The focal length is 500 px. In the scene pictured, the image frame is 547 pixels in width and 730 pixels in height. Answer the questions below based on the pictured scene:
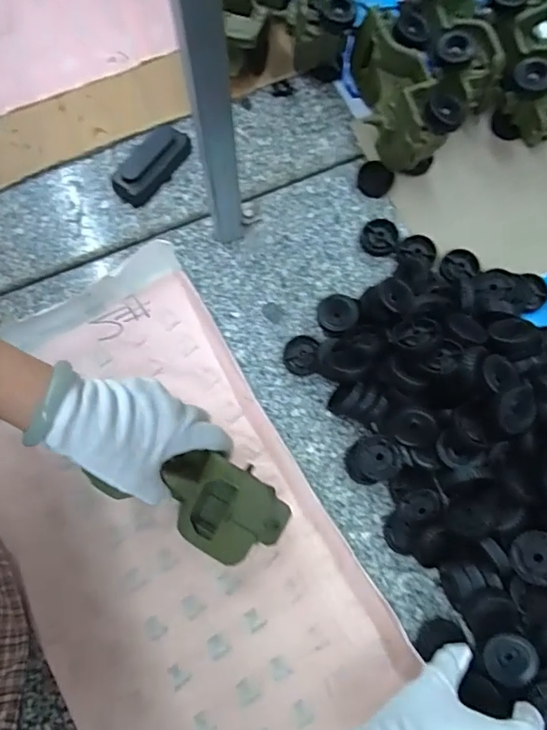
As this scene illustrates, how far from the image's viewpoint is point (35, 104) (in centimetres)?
64.9

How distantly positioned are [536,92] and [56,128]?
57.3 centimetres

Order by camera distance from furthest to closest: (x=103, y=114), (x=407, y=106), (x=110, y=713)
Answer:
(x=103, y=114) > (x=407, y=106) > (x=110, y=713)

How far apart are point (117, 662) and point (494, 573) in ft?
1.155

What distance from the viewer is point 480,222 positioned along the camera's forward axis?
64.1 cm

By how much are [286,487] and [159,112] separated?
48.7 centimetres

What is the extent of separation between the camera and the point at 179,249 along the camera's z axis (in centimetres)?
59.8

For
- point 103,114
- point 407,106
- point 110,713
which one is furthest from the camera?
point 103,114

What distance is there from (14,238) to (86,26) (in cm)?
35.3

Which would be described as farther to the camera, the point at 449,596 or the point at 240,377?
the point at 240,377

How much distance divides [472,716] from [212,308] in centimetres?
44.2

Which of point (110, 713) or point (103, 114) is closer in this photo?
point (110, 713)

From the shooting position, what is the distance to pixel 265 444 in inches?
20.22

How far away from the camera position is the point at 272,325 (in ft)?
1.848

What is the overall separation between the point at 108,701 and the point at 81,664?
40mm

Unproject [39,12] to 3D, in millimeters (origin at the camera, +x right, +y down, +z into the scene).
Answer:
(-325, -488, 724)

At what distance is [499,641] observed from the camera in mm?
417

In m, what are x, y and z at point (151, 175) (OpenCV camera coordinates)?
(-0.144, -0.222, 0.604)

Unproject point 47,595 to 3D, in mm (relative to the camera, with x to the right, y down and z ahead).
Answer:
(-218, 222, 470)

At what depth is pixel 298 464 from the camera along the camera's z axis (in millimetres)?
509

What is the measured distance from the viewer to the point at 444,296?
540 millimetres

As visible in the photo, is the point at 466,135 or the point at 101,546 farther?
the point at 466,135

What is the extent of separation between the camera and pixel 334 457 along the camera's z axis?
51.4 cm
